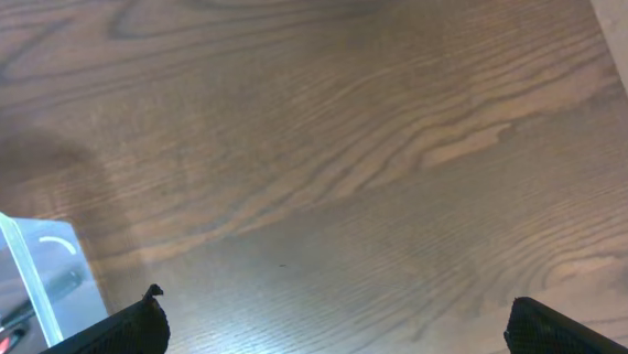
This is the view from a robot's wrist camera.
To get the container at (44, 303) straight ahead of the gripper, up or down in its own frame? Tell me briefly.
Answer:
It's down.
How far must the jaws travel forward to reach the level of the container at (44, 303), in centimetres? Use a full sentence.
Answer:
The forward offset of the container at (44, 303) from the gripper's fingertips along the tool axis is 15.0 centimetres.
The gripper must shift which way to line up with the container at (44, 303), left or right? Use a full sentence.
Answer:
Relative to the gripper, the container at (44, 303) is on the left.
